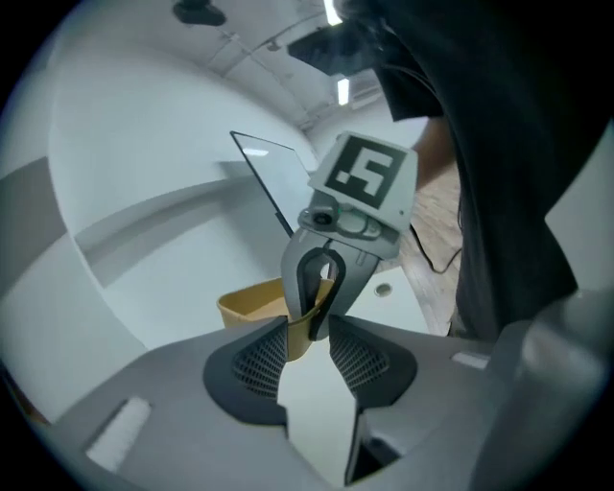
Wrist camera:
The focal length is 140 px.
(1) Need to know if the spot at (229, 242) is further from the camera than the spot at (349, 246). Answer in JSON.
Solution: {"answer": true}
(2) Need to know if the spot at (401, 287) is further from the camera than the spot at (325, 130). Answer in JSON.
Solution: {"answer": false}
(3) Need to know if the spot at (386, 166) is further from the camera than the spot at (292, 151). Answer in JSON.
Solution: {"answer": false}
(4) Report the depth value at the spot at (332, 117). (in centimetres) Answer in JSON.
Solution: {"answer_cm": 375.7}
